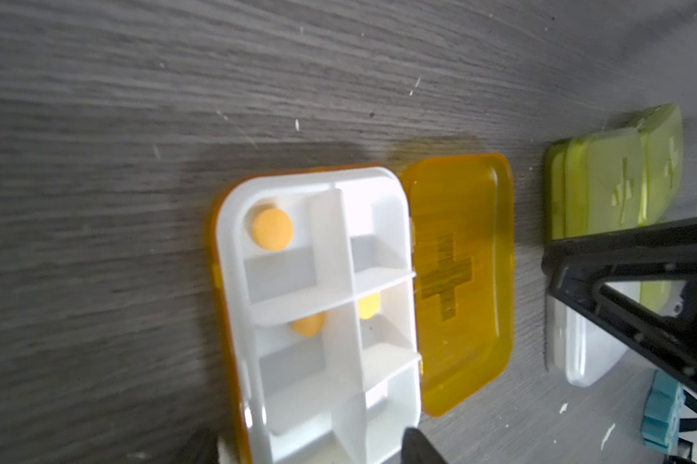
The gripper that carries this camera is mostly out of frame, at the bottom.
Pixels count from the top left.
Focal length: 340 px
How far past the fingertips, in the pointing direction, is the lid at (457,189) (inches)? A rough figure will do.
=> 3
Looking at this frame, should the TCP go left to align with the lid at (457,189)?
=> no
